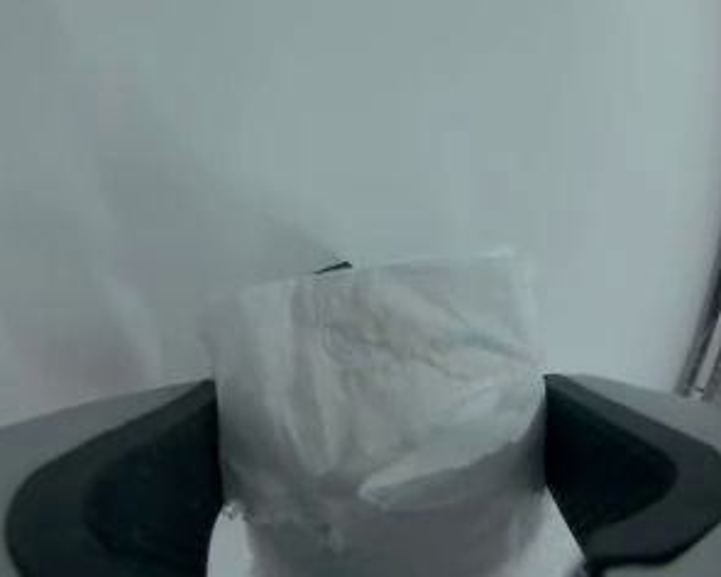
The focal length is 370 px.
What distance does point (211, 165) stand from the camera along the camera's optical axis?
0.210 meters

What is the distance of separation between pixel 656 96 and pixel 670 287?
1.866 feet

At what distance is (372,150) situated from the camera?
9.95 inches

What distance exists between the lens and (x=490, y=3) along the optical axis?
23.9cm

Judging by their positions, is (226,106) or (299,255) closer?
(226,106)

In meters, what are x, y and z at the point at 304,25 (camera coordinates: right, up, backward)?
(-0.039, 0.163, -0.193)

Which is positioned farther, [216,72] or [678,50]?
[678,50]

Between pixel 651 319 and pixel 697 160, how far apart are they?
40.0 cm

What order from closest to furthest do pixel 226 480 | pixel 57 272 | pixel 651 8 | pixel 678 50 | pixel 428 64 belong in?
1. pixel 226 480
2. pixel 57 272
3. pixel 428 64
4. pixel 651 8
5. pixel 678 50

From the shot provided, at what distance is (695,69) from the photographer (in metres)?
0.487

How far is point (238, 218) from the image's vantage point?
0.764 ft

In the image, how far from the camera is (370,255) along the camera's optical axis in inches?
11.47

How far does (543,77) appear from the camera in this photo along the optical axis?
0.979 feet

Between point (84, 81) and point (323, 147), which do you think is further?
point (323, 147)

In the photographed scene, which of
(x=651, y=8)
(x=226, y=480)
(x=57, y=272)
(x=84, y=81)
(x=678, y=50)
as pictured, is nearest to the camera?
(x=226, y=480)

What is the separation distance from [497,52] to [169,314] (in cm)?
33.3

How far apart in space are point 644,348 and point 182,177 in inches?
41.67

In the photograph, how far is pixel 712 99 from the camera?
0.578 meters

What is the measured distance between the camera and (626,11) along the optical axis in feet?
1.056

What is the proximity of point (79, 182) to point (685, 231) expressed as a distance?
1.090 metres

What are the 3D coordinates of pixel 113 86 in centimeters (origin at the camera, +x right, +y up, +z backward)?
(-14.1, 10.4, -16.6)

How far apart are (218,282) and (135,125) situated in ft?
0.368

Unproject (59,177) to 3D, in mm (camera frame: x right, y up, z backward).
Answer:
(-173, 54, -174)
